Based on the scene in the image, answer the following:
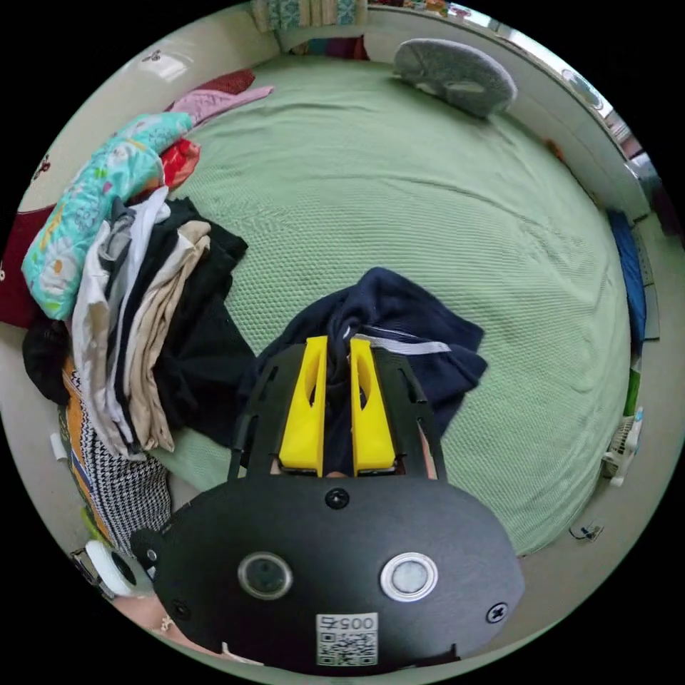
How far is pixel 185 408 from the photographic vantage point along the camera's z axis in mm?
242

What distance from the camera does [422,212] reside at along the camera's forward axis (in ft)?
0.936

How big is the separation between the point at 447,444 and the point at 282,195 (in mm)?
512

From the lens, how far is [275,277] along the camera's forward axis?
0.905ft

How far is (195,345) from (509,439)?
1.824ft

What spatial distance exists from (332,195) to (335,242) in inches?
4.05

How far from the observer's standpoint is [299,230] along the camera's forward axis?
281 millimetres

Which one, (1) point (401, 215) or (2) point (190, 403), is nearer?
(2) point (190, 403)

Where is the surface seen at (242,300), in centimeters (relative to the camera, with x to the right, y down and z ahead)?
(-15.5, -6.9, 27.3)

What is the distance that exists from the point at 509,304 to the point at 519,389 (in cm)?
15.7

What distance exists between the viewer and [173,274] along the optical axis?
21.3 cm

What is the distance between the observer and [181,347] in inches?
9.53

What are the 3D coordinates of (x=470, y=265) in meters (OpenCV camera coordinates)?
(0.210, -0.134, 0.278)

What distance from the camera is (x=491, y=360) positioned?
28.1cm

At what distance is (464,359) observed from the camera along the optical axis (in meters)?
0.264

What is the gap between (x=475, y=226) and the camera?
0.940ft

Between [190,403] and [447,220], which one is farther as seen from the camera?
[447,220]

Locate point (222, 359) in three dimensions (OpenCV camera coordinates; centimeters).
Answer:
(-17.3, 1.9, 24.8)

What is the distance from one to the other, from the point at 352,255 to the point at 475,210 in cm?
28.5

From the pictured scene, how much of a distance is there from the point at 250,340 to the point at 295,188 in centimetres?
28.2
